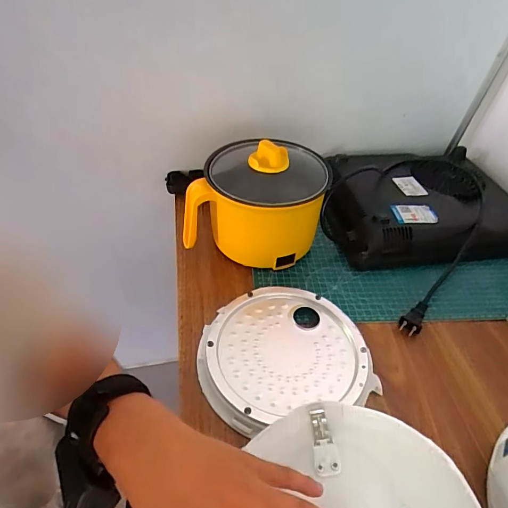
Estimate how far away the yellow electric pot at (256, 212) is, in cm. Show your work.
Edges: (184, 203), (323, 202)
True size: about 19.9 cm
Size in the image = sqrt((323 - 184)^2 + (203 - 202)^2) = 139 px
Focal length: about 390 px
Depth = focal length * true size / size in the image = 390 * 19.9 / 139 = 55.8 cm
